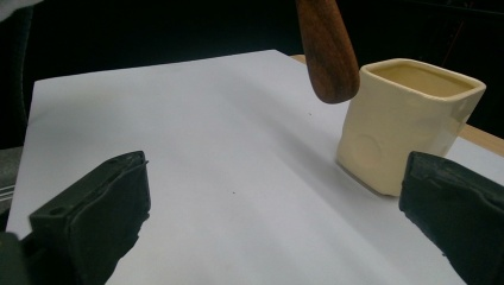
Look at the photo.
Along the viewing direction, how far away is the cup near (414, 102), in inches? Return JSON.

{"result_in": 7.7}

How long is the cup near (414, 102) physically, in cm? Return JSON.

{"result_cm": 13.2}

